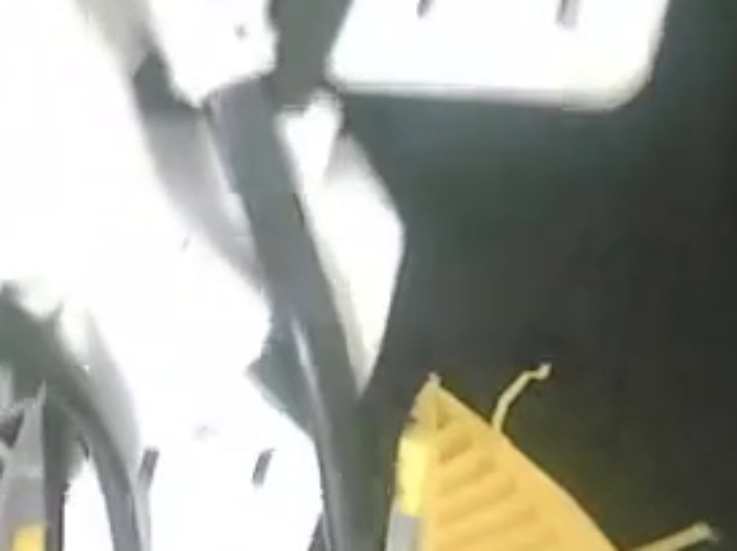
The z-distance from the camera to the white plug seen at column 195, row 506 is 0.128 metres.
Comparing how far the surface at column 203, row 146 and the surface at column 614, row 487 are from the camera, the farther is the surface at column 614, row 487.
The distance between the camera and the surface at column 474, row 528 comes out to 0.109 metres.
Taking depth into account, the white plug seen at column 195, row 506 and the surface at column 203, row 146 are 0.039 metres apart.
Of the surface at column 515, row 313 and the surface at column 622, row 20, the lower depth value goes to the surface at column 622, row 20.
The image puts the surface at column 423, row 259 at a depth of 0.132 metres.
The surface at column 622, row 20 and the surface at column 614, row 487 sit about 0.063 metres from each other.
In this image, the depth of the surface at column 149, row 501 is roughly 0.126 metres.
